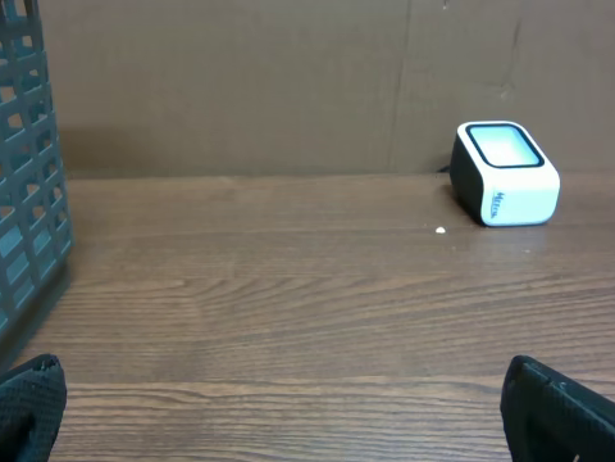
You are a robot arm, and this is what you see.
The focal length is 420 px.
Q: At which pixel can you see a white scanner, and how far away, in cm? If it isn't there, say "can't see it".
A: 505,173, 47.9 centimetres
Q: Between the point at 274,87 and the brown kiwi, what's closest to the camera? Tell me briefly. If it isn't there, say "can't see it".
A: can't see it
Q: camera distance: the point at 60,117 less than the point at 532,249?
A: No
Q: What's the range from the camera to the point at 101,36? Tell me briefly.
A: From the lens, the point at 101,36 is about 52.5 centimetres away.
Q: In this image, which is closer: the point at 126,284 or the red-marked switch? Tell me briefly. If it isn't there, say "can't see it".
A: can't see it
